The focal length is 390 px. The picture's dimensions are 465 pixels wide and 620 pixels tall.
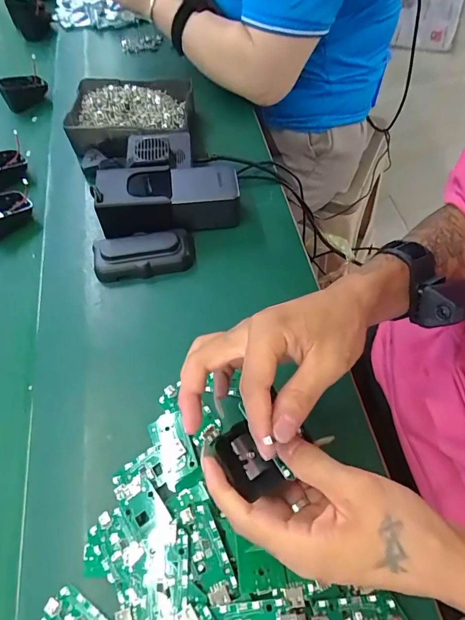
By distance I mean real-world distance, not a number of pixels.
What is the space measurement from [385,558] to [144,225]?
37.1 cm

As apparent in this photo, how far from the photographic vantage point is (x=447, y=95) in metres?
1.562

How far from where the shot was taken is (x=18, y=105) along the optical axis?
606mm

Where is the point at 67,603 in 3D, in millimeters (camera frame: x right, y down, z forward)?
(-119, 212, 283)

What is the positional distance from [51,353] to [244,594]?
30.3 centimetres

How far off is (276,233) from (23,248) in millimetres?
307

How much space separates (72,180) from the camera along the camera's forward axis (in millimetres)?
510

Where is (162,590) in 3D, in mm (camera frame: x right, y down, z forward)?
(-48, 191, 267)

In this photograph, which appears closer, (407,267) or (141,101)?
(407,267)

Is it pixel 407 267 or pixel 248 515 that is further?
pixel 407 267

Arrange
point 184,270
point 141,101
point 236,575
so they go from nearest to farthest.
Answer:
1. point 236,575
2. point 184,270
3. point 141,101

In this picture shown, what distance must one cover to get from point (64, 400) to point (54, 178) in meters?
0.303

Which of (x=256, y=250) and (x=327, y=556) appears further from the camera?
(x=256, y=250)

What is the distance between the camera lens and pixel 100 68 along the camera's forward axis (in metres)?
0.705

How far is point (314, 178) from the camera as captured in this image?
0.726 meters

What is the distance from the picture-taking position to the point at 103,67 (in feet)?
2.322

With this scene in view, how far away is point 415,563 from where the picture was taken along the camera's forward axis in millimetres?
200

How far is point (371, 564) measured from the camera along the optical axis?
0.205 m

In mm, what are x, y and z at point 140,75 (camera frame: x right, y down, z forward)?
(-169, -431, 700)

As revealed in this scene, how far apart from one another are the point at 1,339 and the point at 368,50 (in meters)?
0.677

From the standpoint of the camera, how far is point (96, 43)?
71.2 cm

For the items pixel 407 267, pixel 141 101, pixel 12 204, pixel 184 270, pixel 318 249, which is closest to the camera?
pixel 407 267

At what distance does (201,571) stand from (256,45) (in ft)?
1.975
